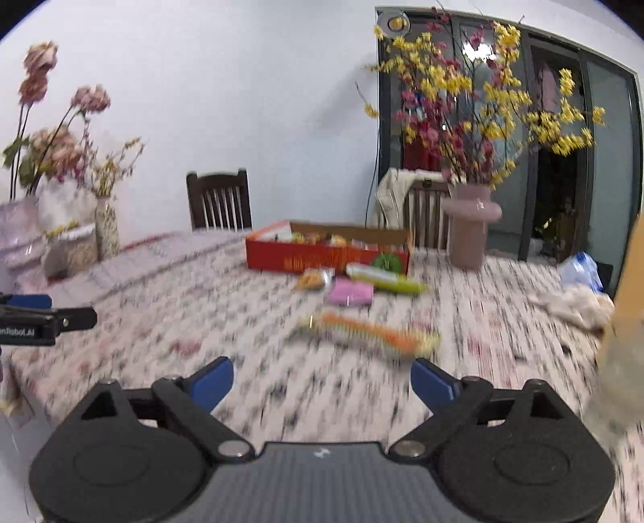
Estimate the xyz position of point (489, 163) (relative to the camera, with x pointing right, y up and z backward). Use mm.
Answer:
(373, 286, -555)

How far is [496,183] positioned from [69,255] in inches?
40.79

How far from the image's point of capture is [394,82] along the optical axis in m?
1.714

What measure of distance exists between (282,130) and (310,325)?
69.94 inches

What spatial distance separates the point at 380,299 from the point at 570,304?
13.85 inches

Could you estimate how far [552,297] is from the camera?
0.432 m

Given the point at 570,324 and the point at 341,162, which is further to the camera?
the point at 341,162

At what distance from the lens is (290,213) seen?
2030mm

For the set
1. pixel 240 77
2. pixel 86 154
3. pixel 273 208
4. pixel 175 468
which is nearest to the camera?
pixel 175 468

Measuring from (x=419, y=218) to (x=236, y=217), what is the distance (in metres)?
0.906

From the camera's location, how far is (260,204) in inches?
65.51

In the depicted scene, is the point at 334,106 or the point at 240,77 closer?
the point at 240,77

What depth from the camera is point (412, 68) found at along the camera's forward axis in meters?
0.568

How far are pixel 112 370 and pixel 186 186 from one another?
1007 millimetres

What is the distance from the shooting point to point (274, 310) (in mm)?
439

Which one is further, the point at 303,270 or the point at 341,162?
the point at 341,162

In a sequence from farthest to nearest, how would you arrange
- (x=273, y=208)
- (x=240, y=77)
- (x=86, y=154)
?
(x=273, y=208) > (x=240, y=77) > (x=86, y=154)

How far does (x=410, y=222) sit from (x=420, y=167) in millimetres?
328

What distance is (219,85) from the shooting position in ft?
3.616

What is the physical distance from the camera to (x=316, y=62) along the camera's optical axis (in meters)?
1.723

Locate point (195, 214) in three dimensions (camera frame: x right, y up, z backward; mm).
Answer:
(-532, 315, -1130)

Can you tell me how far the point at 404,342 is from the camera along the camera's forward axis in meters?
0.320

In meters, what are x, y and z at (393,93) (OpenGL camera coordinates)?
(0.491, 1.396, -1.750)
